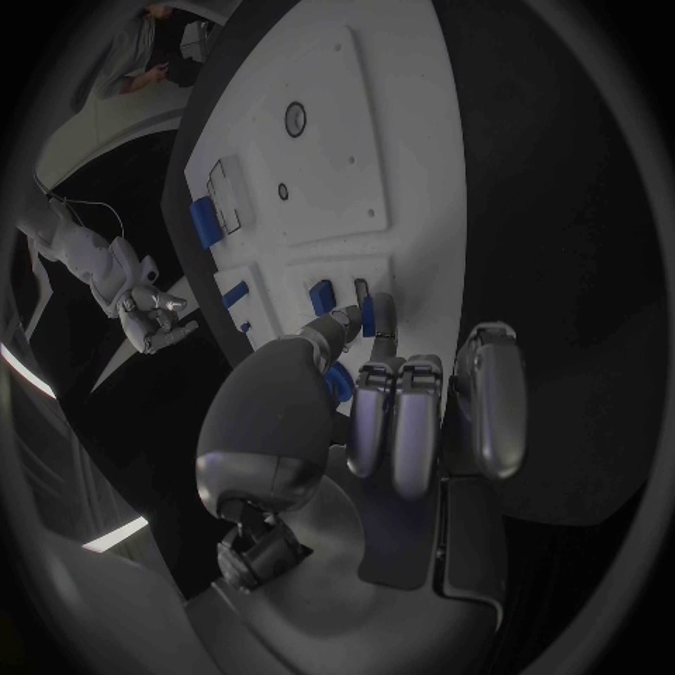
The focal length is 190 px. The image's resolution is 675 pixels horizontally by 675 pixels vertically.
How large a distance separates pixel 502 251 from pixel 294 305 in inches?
7.74

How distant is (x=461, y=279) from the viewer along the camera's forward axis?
0.107 metres

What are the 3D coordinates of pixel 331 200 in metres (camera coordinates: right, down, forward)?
(-0.007, -0.078, 0.123)

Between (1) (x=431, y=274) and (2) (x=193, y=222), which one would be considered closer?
(1) (x=431, y=274)

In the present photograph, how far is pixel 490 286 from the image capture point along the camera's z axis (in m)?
0.100

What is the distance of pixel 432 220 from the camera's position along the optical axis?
0.101 m

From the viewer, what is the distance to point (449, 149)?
2.93 inches

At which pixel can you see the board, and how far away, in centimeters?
[352, 127], 8.8 centimeters

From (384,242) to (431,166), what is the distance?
52 mm

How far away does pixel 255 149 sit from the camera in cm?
13.7

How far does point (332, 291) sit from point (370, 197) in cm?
7.6

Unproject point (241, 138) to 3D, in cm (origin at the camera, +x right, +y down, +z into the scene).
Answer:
(-10.0, -16.1, 13.8)

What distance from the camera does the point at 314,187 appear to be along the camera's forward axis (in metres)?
0.124

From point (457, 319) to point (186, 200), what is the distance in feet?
1.546

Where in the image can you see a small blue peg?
(370, 317)

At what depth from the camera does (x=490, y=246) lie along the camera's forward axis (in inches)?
3.52

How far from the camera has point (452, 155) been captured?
7.5 cm

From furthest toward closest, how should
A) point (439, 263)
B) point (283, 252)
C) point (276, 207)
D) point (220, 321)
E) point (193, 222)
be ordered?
point (220, 321) > point (193, 222) > point (283, 252) > point (276, 207) > point (439, 263)

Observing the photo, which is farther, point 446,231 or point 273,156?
point 273,156
